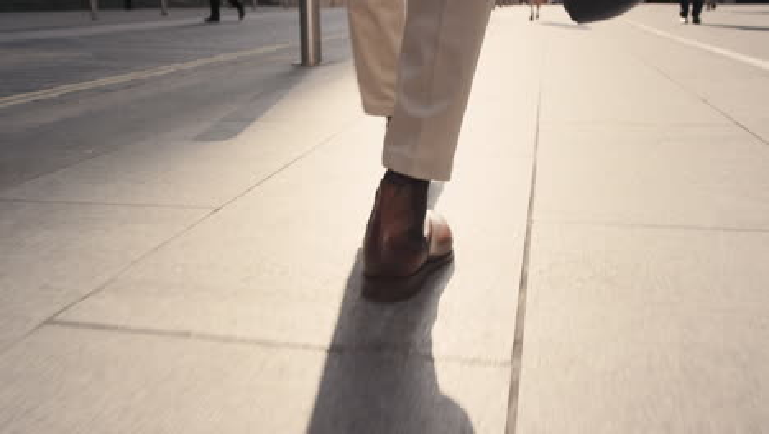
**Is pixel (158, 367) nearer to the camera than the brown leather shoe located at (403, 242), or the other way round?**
Pixel (158, 367).

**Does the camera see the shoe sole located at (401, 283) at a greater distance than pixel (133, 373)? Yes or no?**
Yes.

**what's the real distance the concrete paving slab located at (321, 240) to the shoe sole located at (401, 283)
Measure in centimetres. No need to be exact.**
21 centimetres.

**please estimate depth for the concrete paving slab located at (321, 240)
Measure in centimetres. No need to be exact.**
135 centimetres.

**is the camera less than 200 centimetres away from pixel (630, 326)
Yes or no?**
Yes.

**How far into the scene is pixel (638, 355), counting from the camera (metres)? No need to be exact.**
1.04 metres.

